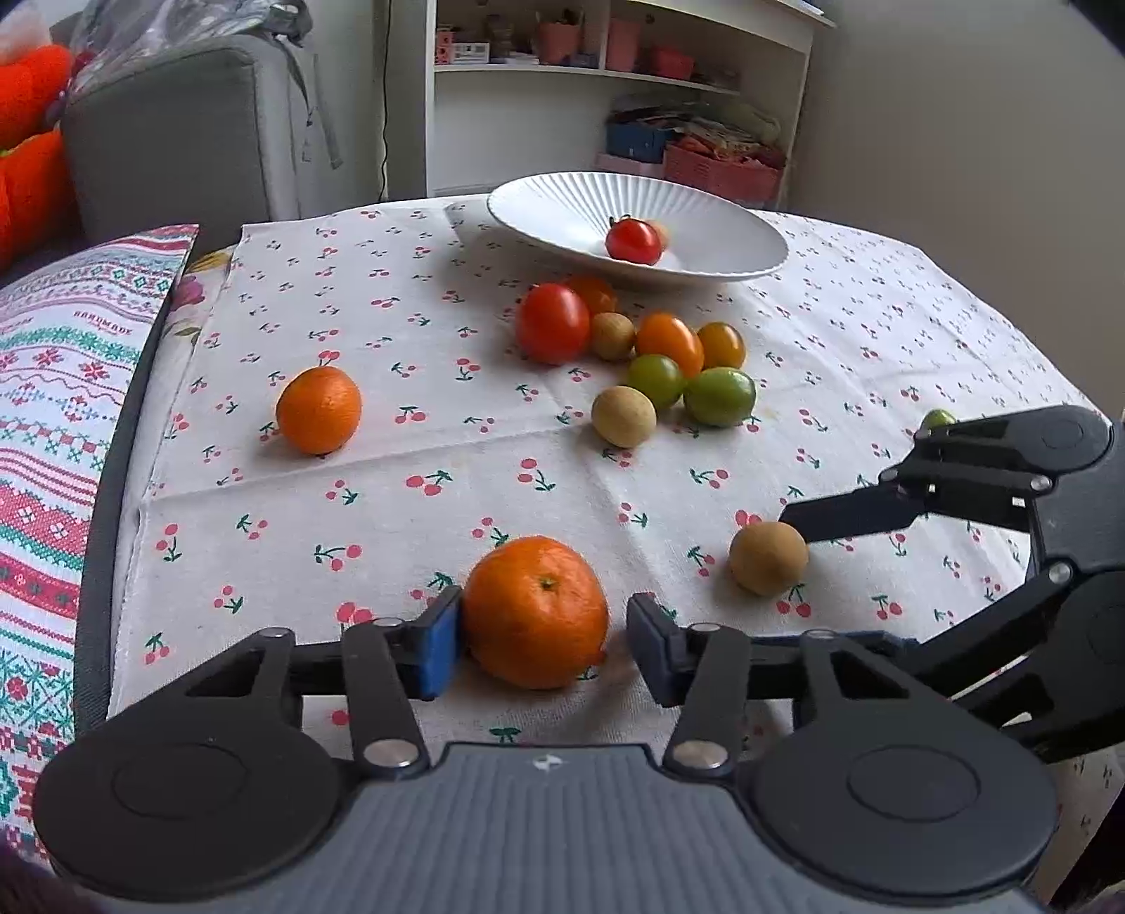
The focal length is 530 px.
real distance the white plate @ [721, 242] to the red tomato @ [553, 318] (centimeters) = 19.8
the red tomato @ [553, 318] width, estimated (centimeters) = 3.6
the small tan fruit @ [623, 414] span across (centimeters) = 2.8
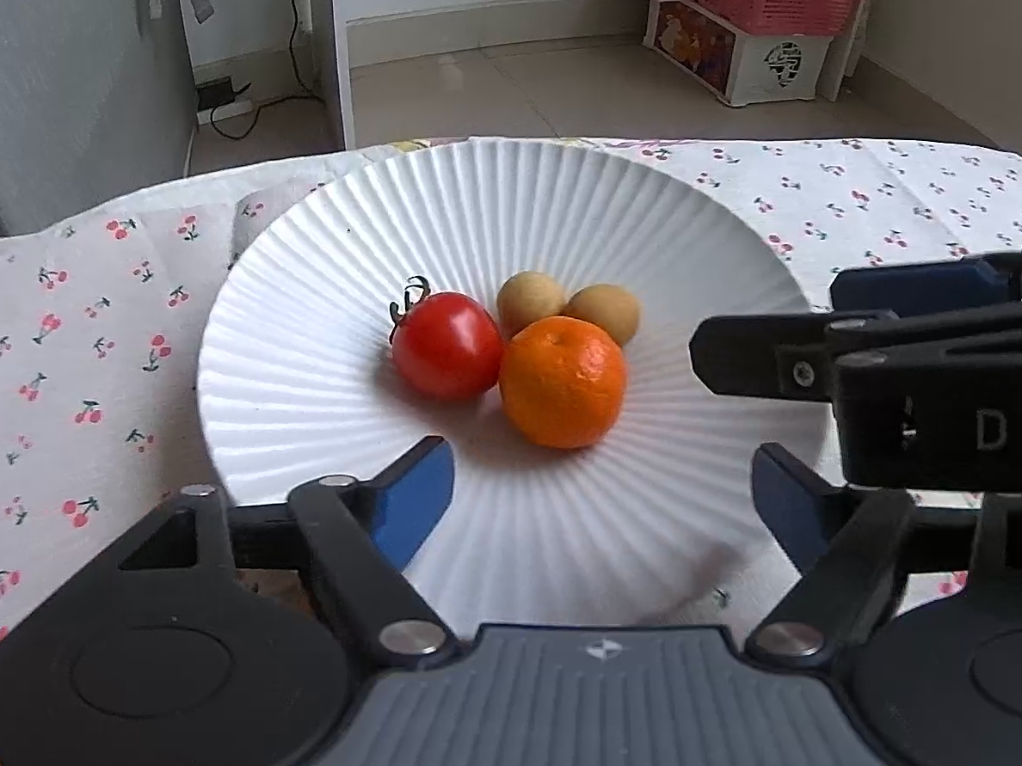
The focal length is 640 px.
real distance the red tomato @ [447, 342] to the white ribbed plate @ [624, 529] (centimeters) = 8.5
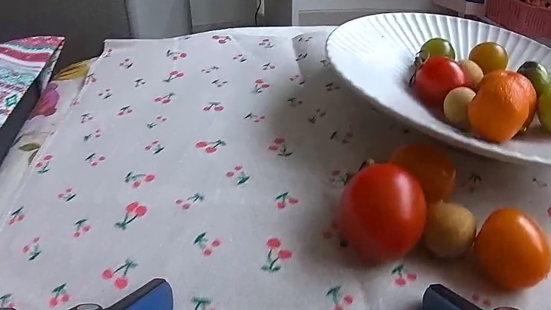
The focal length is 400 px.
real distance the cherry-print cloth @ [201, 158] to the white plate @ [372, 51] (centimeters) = 14.3
